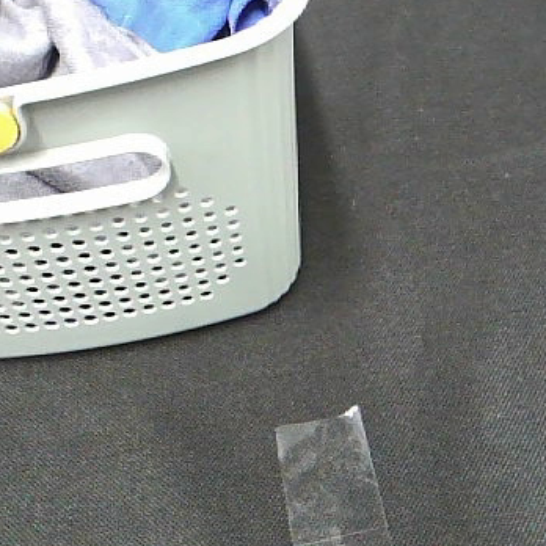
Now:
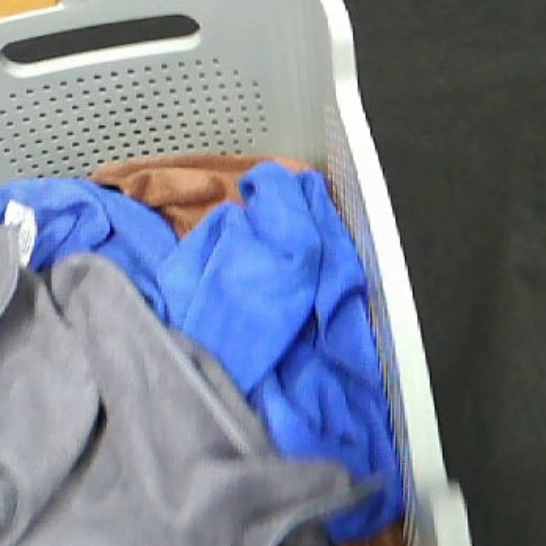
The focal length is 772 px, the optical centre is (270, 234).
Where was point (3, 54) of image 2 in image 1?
out of view
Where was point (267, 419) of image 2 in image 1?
hidden
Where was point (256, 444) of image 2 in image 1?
hidden
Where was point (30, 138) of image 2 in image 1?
out of view
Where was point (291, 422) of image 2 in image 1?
hidden
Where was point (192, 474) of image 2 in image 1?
hidden
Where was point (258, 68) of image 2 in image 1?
out of view
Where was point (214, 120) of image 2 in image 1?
out of view
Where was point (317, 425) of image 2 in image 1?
hidden
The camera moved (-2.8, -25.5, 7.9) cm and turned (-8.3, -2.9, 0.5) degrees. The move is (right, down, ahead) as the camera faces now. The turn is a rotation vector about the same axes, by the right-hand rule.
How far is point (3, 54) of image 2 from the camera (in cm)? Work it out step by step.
In image 1: out of view, so can't triangulate
Estimated depth ≈ 45.3 cm
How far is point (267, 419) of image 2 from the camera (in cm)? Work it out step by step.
In image 1: hidden, so can't triangulate
Estimated depth ≈ 37.7 cm
